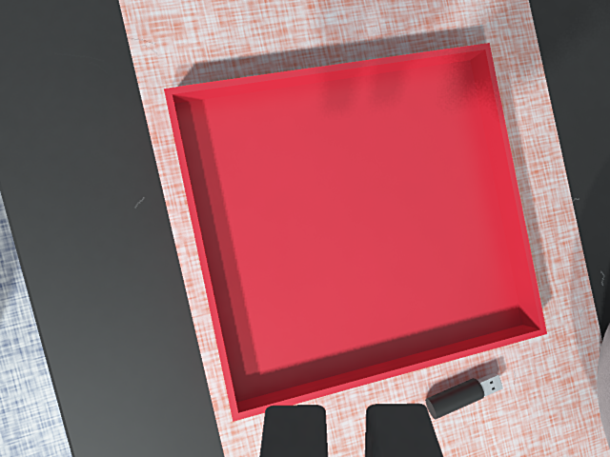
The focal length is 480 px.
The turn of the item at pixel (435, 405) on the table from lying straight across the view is 19 degrees.
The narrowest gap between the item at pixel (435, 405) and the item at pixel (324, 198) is 0.7 inches.
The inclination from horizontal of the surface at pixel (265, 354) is 0 degrees.
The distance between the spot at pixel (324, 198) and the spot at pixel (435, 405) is 4.8 inches.
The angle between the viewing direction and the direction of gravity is 11 degrees.
